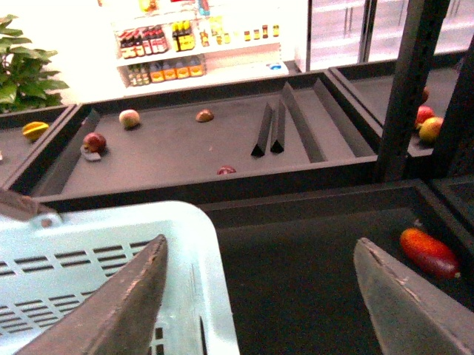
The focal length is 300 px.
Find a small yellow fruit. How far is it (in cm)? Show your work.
Position in the image: (430, 129)
Edge pixels: (425, 142), (435, 116)
Apparent size = sqrt((435 - 425)^2 + (142 - 116)^2) = 28 px
Real size: about 8.2 cm
Distance from the camera = focal length * real size / apparent size = 300 * 8.2 / 28 = 87.9 cm
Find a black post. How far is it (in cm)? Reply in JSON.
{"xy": [425, 16], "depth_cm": 51.2}
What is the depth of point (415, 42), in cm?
53.9
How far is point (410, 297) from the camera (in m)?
0.071
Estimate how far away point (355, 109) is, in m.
1.011
